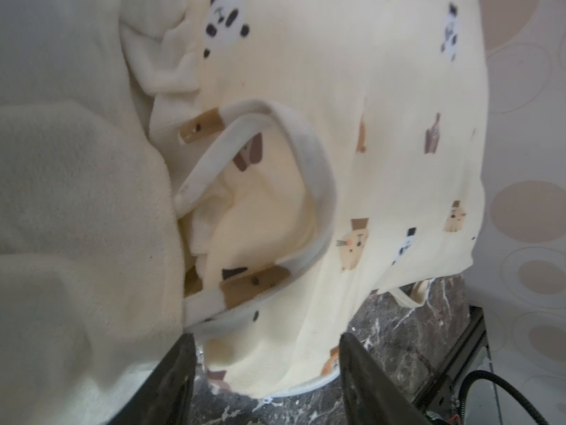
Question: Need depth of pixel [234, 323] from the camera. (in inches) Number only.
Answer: 4.6

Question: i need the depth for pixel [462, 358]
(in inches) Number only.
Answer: 16.8

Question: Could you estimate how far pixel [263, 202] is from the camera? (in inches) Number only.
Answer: 4.7

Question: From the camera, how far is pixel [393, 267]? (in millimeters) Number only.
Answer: 211

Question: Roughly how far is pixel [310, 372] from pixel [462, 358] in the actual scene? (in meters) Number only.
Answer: 0.418

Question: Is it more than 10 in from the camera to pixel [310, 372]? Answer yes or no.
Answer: No

